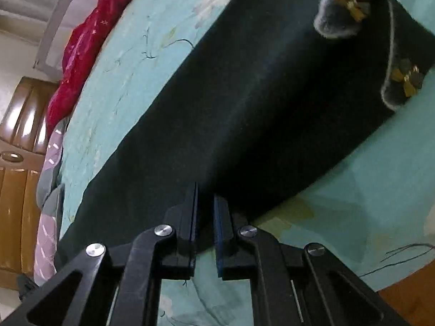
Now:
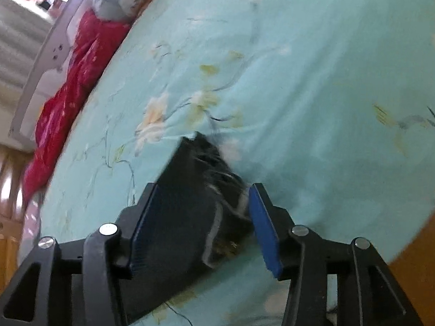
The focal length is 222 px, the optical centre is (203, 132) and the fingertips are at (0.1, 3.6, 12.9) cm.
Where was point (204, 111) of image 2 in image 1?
out of view
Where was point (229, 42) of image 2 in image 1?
out of view
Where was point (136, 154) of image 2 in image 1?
[198, 26]
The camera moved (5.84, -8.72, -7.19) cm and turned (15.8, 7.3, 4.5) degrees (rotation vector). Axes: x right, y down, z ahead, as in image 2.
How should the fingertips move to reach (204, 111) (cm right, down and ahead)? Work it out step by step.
In image 1: out of view, so can't triangulate
Depth ≈ 24.0 cm
Right of the camera = (x - centre x) * depth / focal length = (204 - 203) * 24.0 / 222 = 0.1 cm
Down from the camera = (y - centre y) * depth / focal length = (111 - 132) * 24.0 / 222 = -2.3 cm
Offset = (right, down, depth) - fingertips = (0.1, -2.3, 24.0) - (0.1, 3.6, 12.9) = (0.0, -5.9, 11.1) cm
Would closing now pinch that exact spot? no
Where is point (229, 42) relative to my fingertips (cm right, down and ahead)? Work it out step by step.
In image 1: out of view, so can't triangulate
Depth ≈ 25.9 cm
Right of the camera ≈ 3.2 cm
Down from the camera ≈ -11.1 cm
Offset = (right, down, depth) - fingertips = (3.2, -11.1, 25.9) - (0.1, 3.6, 12.9) = (3.1, -14.7, 13.0) cm
Would closing now pinch that exact spot? no
